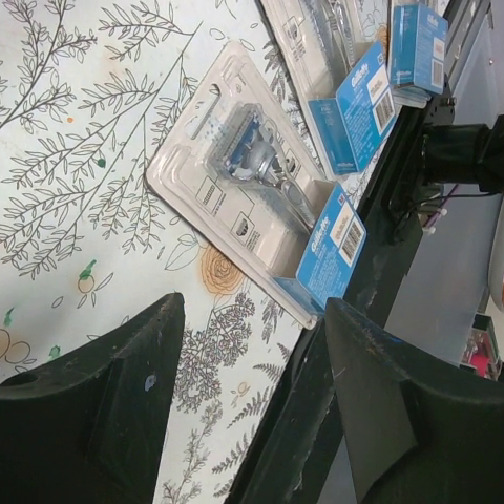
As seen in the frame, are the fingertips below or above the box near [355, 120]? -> Below.
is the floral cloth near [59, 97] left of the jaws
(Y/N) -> Y.
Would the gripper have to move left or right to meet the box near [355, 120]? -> right
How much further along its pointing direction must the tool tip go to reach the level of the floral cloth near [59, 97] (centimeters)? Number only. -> 7.6
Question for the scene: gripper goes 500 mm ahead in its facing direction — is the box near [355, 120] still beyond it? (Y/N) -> N.
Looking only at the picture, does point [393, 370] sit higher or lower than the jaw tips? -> Lower.
